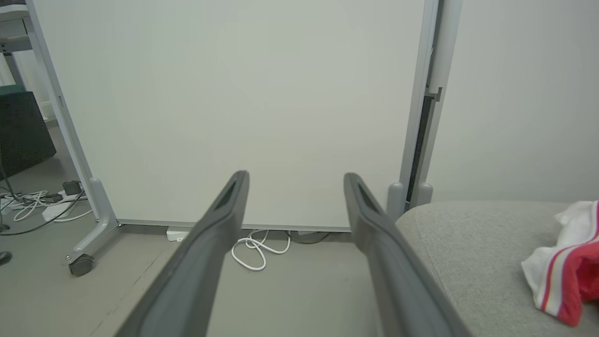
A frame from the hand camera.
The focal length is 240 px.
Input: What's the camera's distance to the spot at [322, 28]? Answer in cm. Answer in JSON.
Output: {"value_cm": 54.2}
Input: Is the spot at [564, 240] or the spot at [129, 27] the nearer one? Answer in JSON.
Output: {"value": "spot at [564, 240]"}
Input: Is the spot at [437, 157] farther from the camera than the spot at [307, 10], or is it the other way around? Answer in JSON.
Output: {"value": "spot at [437, 157]"}
